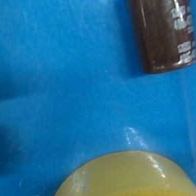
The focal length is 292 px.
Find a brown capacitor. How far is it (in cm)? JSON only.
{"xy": [162, 24], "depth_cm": 13.7}
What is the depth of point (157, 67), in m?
0.15
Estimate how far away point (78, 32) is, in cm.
16.0
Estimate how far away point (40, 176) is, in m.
0.19
